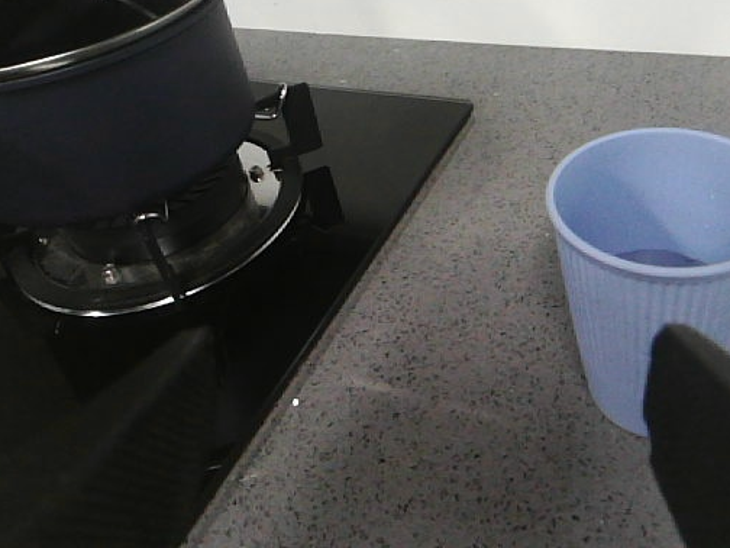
In gripper-forward terms, how far away is the light blue ribbed cup at (688, 200) from the tips?
a. 17.2 centimetres
b. 24.4 centimetres

a. 17.2 centimetres

Is the pot at (112, 97) less than 20 centimetres from where the fingers end?
a. Yes
b. No

b. No

how much do we shift the wrist sideways to center the fingers on the light blue ribbed cup at (688, 200)
a. left: 10.4 centimetres
b. right: 10.4 centimetres

b. right: 10.4 centimetres

